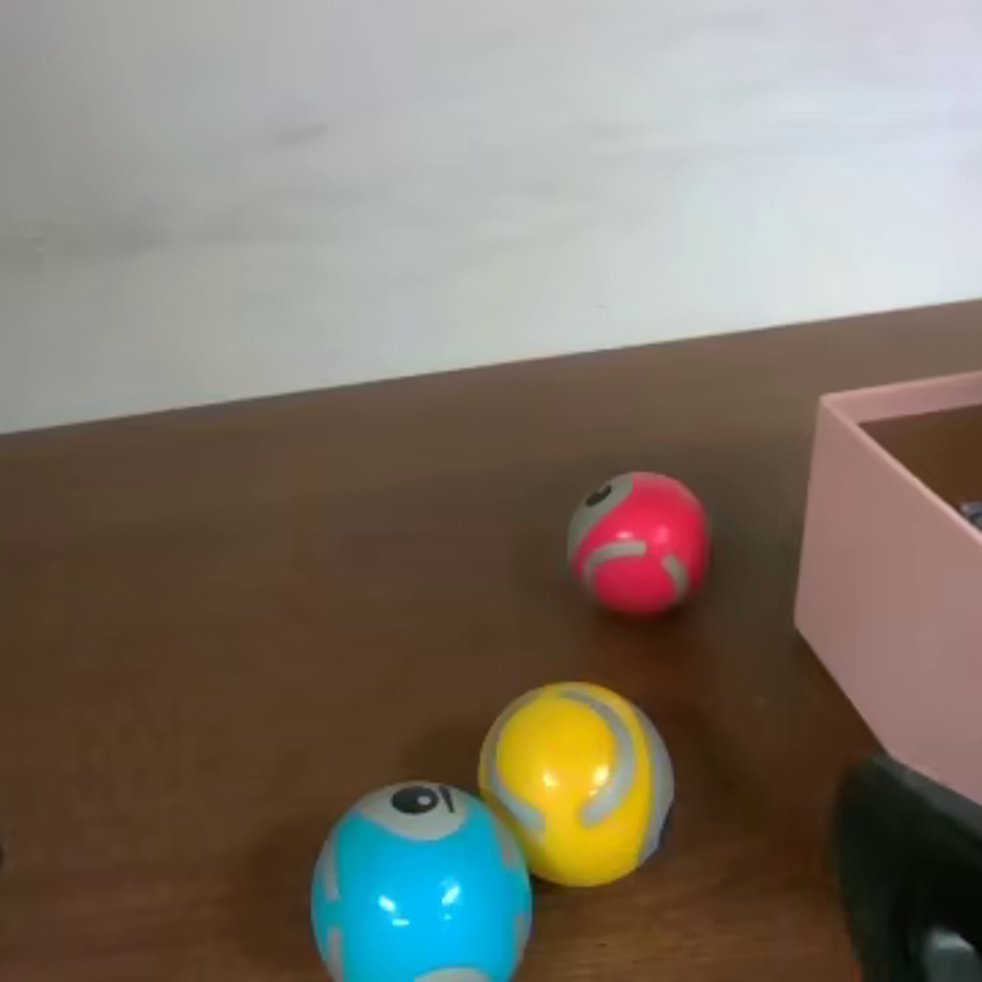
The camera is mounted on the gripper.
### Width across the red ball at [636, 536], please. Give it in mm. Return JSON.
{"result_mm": 55}

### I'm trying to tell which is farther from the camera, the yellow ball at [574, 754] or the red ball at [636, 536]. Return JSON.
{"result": "red ball"}

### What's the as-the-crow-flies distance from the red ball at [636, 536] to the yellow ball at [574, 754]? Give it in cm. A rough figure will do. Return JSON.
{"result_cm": 12}

